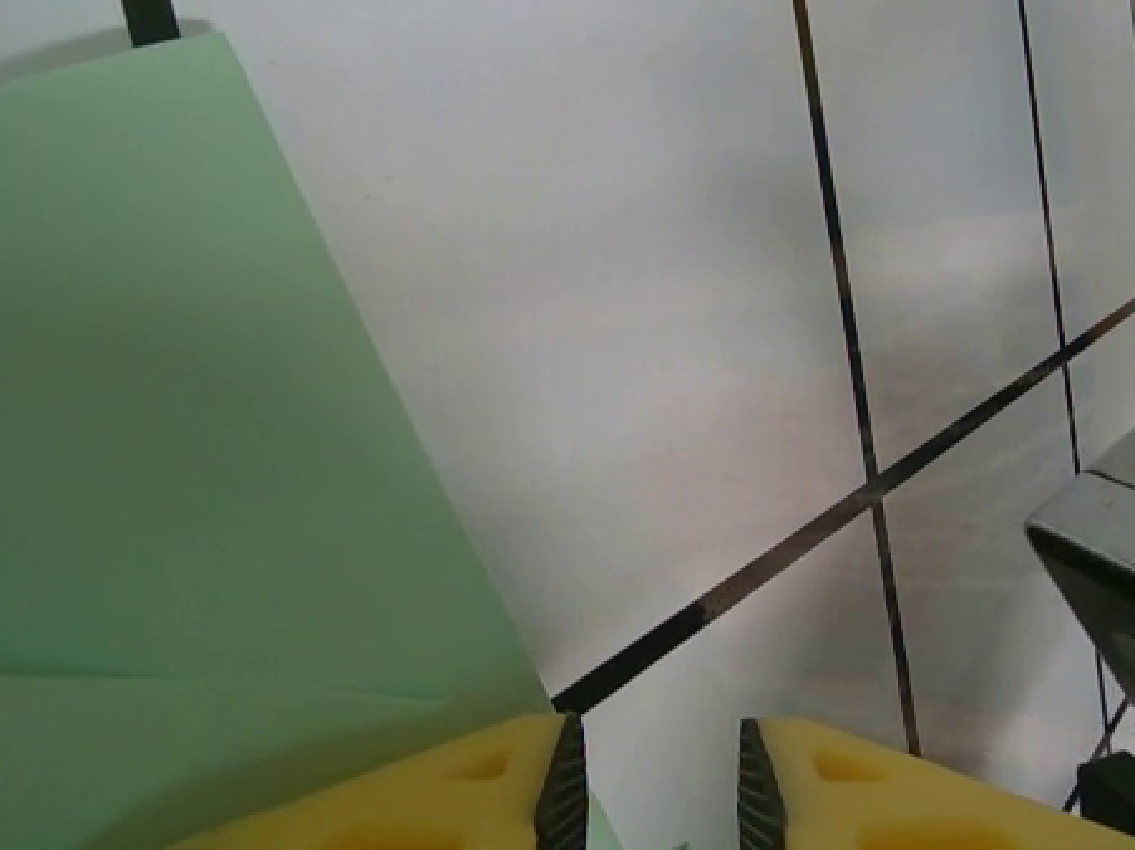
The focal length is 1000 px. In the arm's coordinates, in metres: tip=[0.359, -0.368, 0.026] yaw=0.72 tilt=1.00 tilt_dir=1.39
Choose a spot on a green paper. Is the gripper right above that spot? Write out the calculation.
Green paper: at (134, 456)
Going straight down, the gripper lands at: (534, 732)
Error right in the picture ≈ -0.042 m
Error up in the picture ≈ 0.028 m
Picture right, in the arm's axes = (cos(yaw), sin(yaw)) = (cos(0.72), sin(0.72)) = (0.752, 0.659)
Picture up, in the arm's axes = (-sin(yaw), cos(yaw)) = (-0.659, 0.752)
Move = error right * picture right + error up * picture up = -0.042 * (0.752, 0.659) + 0.028 * (-0.659, 0.752) = (-0.050, -0.007) m
Target = tip + move = (0.359, -0.368) + (-0.050, -0.007) = (0.309, -0.375) m
Distance to move = sqrt((-0.050)^2 + (-0.007)^2) = 0.050 m
Lined up (within 0.02 m)? 0.050 >= 0.02, so no
